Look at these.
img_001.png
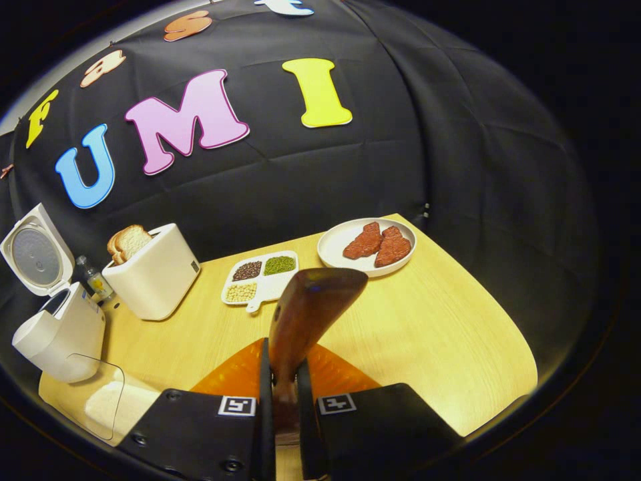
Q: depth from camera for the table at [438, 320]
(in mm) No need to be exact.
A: 235 mm
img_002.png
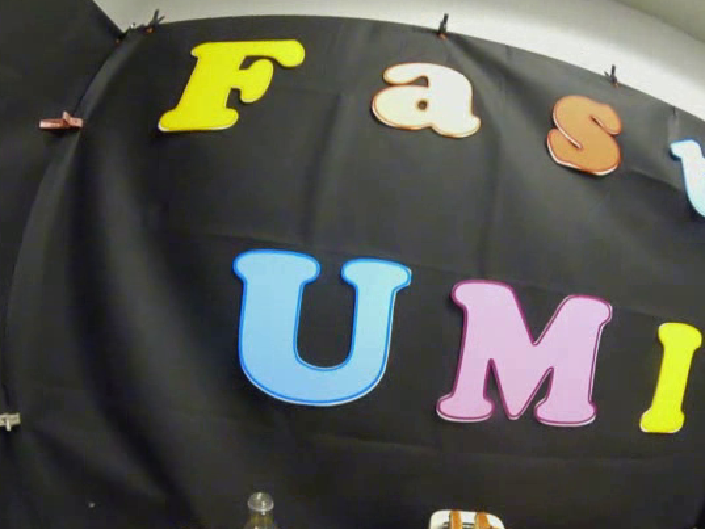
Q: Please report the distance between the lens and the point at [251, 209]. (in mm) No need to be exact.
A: 797 mm
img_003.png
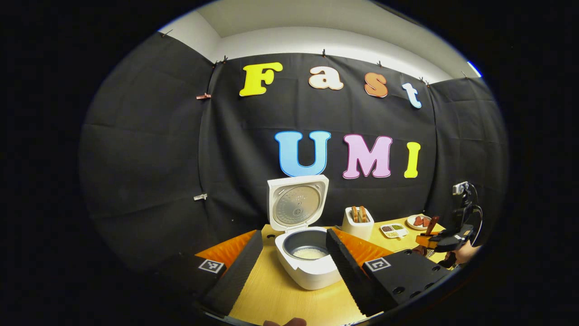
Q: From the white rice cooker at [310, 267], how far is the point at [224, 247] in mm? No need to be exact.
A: 325 mm
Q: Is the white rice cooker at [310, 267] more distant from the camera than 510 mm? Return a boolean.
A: false
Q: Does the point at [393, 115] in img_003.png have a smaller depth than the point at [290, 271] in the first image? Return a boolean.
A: false
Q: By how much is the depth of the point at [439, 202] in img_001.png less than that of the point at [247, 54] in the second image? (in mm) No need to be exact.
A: 203 mm
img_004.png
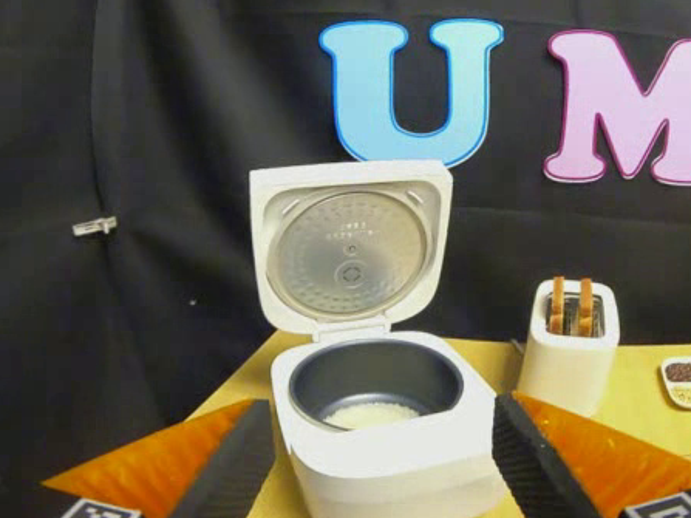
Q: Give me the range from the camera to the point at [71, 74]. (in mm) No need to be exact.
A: 818 mm
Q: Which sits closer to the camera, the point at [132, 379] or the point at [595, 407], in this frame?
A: the point at [595, 407]
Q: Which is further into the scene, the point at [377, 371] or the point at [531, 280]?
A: the point at [531, 280]
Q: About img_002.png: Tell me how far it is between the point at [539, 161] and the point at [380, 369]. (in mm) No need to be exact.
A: 593 mm
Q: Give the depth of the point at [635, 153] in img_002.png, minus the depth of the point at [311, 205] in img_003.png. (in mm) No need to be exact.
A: 266 mm
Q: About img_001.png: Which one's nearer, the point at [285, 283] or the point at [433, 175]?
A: the point at [285, 283]
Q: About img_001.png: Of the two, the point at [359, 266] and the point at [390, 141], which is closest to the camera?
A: the point at [359, 266]
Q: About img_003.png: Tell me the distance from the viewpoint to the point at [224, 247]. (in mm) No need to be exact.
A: 96 mm
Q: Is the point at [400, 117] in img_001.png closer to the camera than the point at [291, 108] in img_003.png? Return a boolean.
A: true
